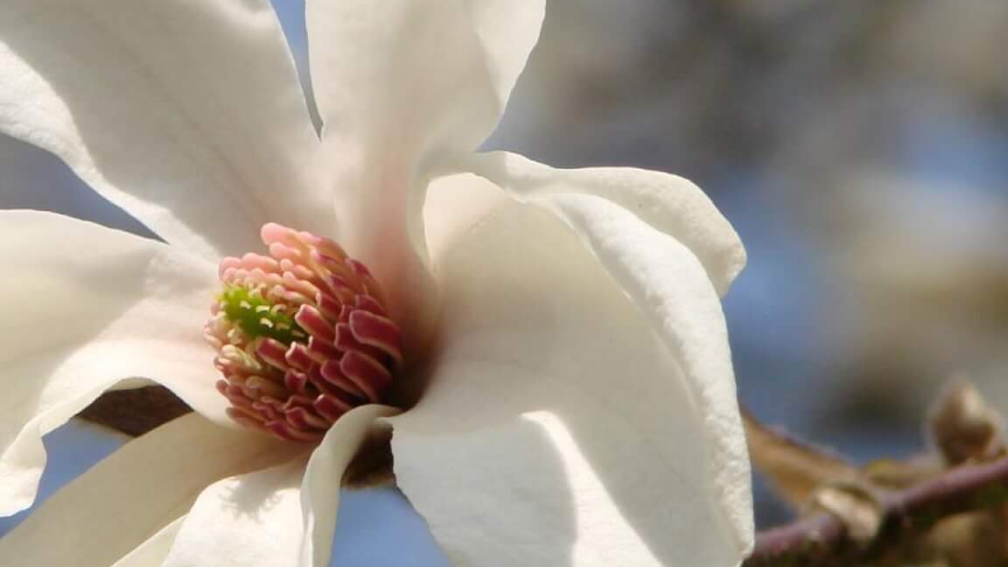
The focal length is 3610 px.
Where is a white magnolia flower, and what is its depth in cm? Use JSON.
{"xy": [9, 321], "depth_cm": 24.5}
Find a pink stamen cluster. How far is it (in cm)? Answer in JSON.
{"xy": [301, 334], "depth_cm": 24.9}
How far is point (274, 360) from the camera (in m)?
0.247
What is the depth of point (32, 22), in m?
0.246
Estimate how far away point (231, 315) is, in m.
0.248
